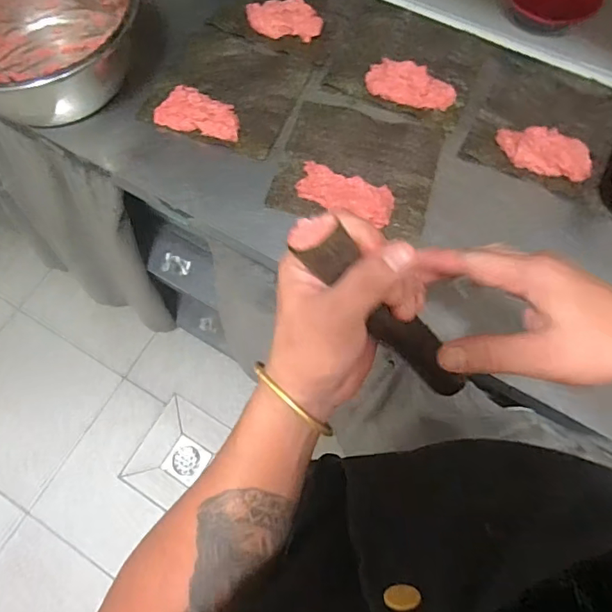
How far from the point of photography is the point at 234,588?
0.331 m

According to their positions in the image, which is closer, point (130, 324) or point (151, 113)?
point (151, 113)

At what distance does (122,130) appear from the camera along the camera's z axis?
2.187 feet

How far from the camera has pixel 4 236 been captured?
1.386m

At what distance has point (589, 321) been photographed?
1.027 feet

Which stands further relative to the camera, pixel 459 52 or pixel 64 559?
pixel 64 559

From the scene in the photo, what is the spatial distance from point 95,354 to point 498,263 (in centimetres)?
126.3

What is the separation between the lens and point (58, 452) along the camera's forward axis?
126.7cm

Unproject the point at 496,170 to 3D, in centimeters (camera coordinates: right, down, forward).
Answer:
(24.7, -17.9, 66.3)

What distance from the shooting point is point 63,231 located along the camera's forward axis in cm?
100.4

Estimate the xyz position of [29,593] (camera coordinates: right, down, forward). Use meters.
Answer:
(-0.658, 0.678, 1.168)

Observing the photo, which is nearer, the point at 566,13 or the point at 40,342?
the point at 566,13

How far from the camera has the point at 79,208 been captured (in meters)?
0.864

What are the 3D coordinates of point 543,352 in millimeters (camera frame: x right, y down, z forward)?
(144, 28, 321)

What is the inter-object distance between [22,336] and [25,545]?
544mm

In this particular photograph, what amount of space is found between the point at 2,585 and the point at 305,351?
50.81 inches

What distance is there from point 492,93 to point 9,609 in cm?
147.0

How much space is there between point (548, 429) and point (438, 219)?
0.294 meters

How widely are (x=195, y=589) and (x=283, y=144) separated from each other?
0.527 m

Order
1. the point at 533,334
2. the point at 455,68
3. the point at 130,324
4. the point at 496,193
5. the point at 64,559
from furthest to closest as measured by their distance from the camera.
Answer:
1. the point at 130,324
2. the point at 64,559
3. the point at 455,68
4. the point at 496,193
5. the point at 533,334

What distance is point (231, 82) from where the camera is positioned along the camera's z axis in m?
0.698

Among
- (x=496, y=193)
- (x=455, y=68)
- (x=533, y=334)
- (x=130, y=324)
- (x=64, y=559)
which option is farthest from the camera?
(x=130, y=324)

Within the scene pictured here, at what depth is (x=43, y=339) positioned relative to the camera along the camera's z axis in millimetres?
1383
